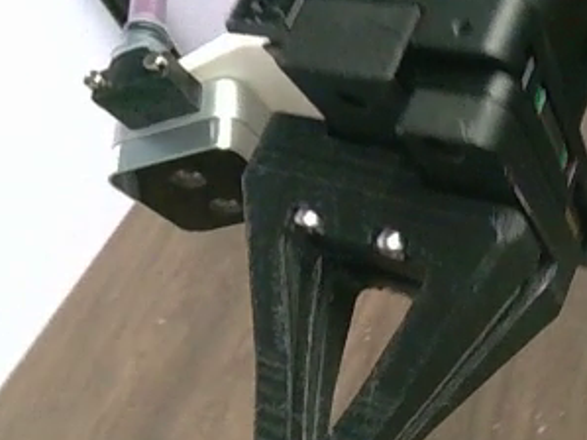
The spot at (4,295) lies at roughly 0.77 m from the camera.
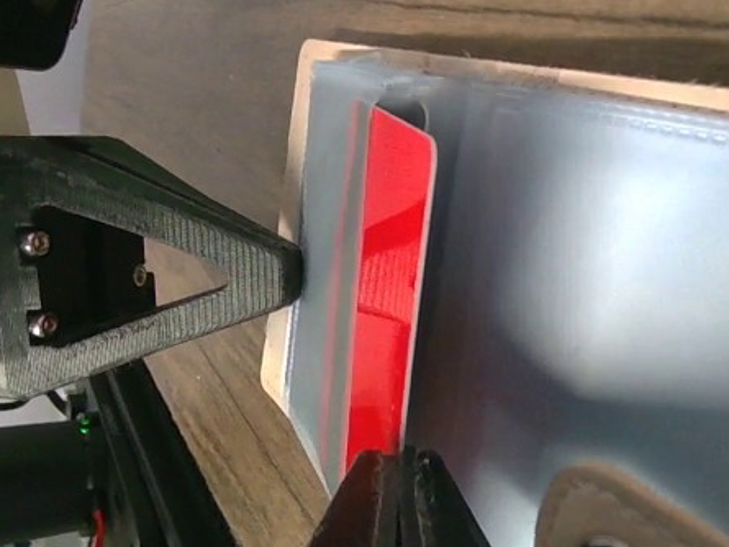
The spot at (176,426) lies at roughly 0.30 m from the camera.
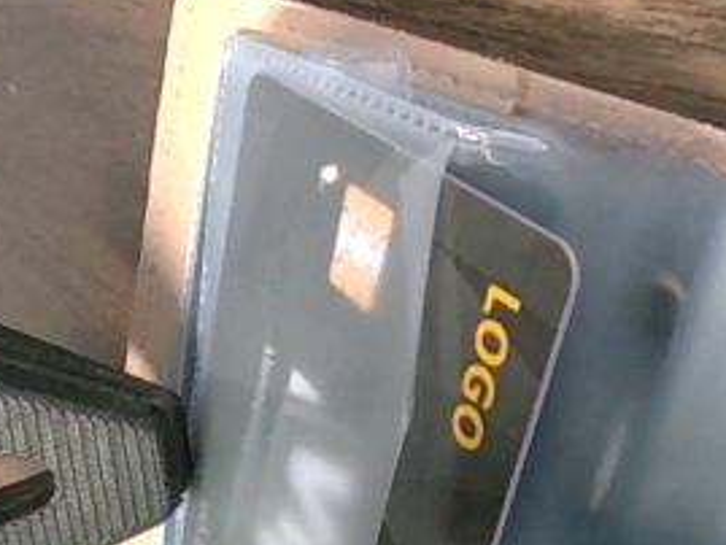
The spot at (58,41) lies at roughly 0.18 m from the camera.
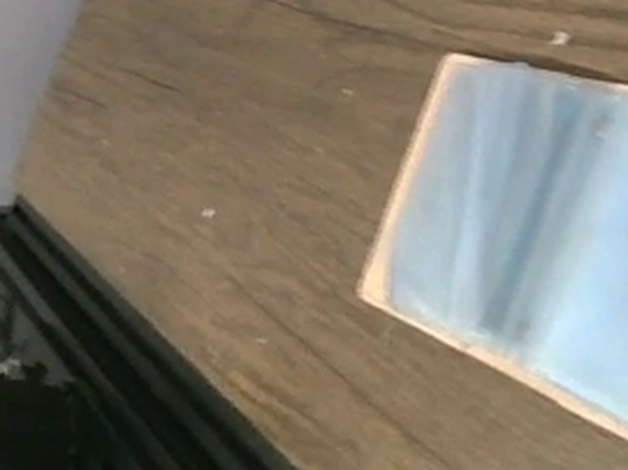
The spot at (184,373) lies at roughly 0.46 m from the camera.
